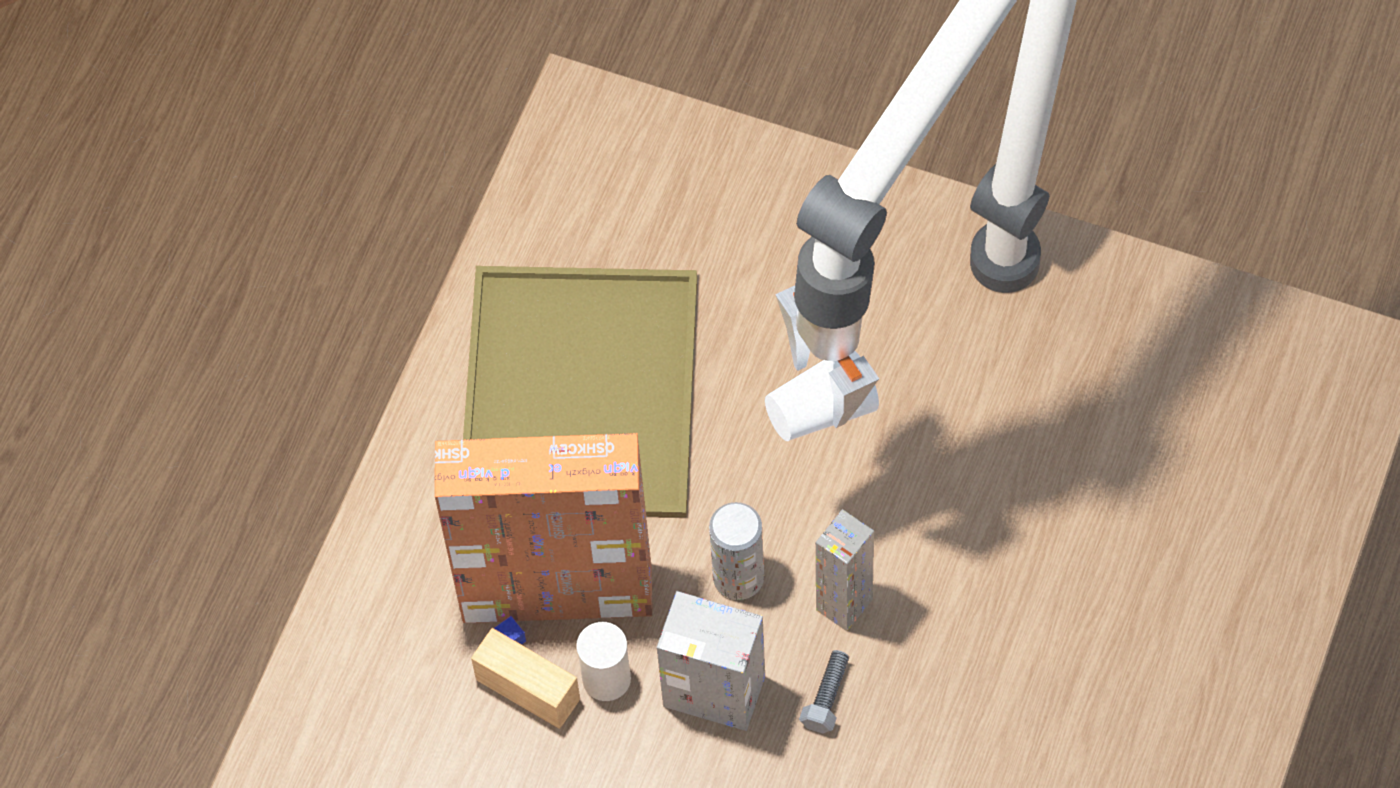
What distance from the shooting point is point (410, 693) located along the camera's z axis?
12.956 feet

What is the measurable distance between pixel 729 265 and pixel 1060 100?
1.064 metres

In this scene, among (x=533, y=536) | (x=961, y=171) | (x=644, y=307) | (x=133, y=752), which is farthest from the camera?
(x=961, y=171)

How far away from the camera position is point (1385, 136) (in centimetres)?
505.2

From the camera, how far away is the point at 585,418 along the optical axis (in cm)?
407.7

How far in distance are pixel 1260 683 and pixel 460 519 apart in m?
0.835

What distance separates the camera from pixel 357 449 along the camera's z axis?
4.899m

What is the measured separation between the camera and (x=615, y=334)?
411.9 cm

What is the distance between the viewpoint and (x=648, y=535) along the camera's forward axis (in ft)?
13.183

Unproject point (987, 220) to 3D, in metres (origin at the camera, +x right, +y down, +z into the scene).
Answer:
(0.301, -0.181, 4.056)

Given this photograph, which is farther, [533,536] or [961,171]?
[961,171]

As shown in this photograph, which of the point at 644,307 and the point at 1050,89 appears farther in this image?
the point at 644,307

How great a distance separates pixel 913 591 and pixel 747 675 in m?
0.252

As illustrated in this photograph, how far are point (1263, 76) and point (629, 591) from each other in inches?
61.38

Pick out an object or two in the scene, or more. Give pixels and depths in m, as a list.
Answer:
- cylinder (604, 661): 3.861 m
- cup (810, 402): 3.774 m

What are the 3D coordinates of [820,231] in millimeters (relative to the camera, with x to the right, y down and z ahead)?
(109, -147, 3518)

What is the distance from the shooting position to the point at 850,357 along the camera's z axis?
3794mm

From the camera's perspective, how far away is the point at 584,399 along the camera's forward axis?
13.407ft
